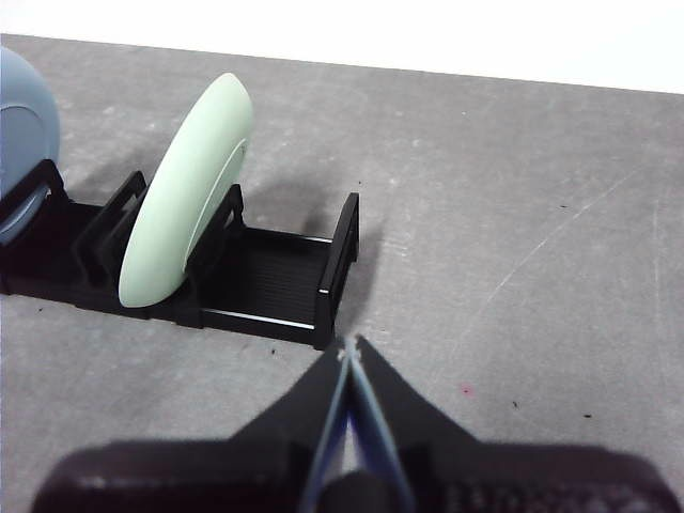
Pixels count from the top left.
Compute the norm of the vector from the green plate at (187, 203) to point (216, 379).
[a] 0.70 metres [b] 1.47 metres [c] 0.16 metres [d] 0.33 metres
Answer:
c
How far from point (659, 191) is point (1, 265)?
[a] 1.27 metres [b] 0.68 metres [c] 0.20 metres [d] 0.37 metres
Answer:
b
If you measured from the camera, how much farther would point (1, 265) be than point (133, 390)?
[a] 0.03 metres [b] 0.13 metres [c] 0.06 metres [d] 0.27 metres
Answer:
c
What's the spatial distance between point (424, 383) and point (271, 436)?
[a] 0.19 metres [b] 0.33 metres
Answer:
b
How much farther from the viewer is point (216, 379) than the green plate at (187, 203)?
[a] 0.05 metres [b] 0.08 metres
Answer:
b
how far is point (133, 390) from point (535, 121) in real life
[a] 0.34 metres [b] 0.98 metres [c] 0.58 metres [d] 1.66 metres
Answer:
c
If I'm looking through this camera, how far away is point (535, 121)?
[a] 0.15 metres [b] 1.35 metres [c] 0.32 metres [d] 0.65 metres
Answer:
d
